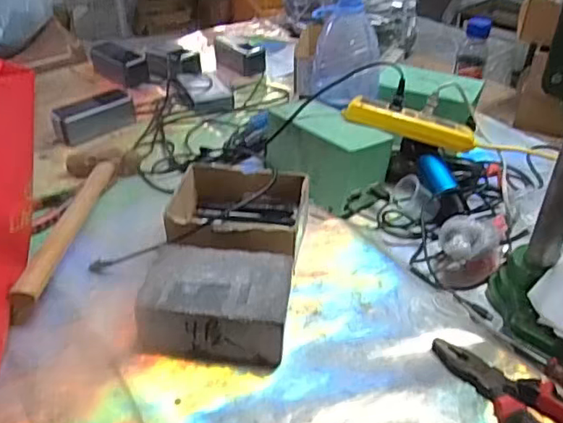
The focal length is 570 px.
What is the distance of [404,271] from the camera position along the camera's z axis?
68.2 cm

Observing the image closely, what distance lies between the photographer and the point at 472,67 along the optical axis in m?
1.06

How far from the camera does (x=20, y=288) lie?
585 mm

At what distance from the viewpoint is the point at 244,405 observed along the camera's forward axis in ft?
1.75

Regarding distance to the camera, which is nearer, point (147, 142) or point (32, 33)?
point (147, 142)

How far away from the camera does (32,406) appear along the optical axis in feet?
1.74

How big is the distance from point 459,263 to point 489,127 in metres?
0.43

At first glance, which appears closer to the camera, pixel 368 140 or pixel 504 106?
pixel 368 140

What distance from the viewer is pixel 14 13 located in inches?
62.43

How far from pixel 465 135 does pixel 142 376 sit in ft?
1.71

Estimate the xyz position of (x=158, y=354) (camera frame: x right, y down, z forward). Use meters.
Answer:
(-0.125, 0.144, 0.573)

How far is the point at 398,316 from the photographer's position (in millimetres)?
617

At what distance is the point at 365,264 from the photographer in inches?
27.17

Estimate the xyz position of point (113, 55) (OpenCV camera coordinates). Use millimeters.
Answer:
(-322, -300, 1092)

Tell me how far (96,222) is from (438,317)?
0.46 meters

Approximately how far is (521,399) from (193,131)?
0.65 metres

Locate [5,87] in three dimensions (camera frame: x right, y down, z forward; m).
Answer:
(-0.296, -0.133, 0.608)

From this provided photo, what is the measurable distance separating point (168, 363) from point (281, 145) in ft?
1.20

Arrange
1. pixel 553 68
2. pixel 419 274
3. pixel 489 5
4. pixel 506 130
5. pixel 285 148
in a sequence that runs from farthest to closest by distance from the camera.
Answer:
pixel 489 5, pixel 506 130, pixel 285 148, pixel 419 274, pixel 553 68

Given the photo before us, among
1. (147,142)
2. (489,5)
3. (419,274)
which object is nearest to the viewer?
(419,274)

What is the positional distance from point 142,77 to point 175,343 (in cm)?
66.2

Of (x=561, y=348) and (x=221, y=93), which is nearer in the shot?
(x=561, y=348)

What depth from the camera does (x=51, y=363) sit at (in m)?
0.57
